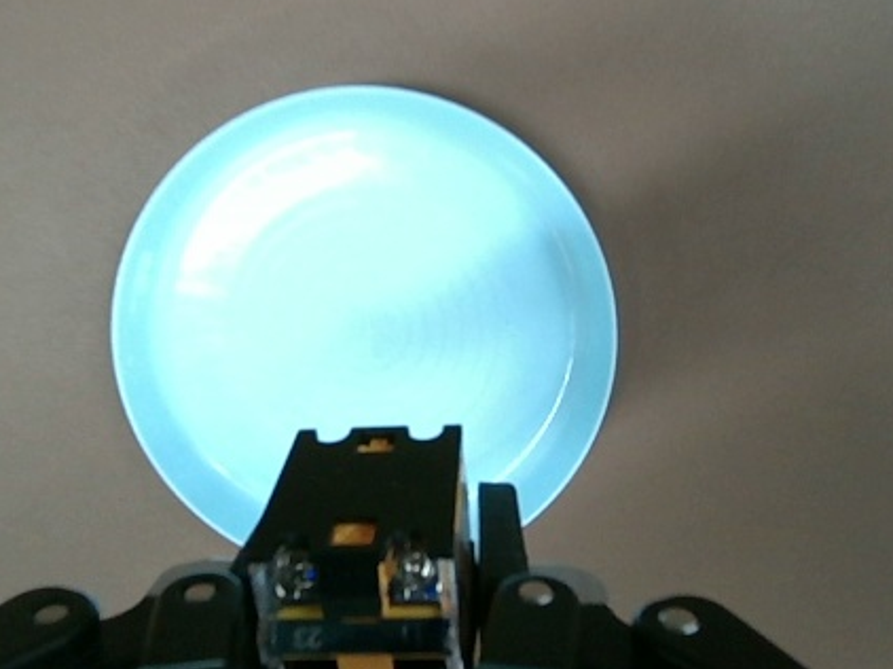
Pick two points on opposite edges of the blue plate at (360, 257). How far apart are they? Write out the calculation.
Real span ≈ 18.1 cm
Opposite edges: (113, 329), (611, 289)
Span in the image = sqrt((611 - 113)^2 + (329 - 289)^2) = 500 px
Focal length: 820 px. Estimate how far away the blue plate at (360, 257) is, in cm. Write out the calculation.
Depth = focal length * real span / span in the image = 820 * 18.1 / 500 = 29.7 cm
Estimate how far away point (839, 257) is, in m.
0.310
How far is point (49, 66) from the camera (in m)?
0.300
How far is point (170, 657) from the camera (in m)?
0.097
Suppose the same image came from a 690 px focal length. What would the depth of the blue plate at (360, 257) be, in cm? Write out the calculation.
Depth = focal length * real span / span in the image = 690 * 18.1 / 500 = 25.0 cm
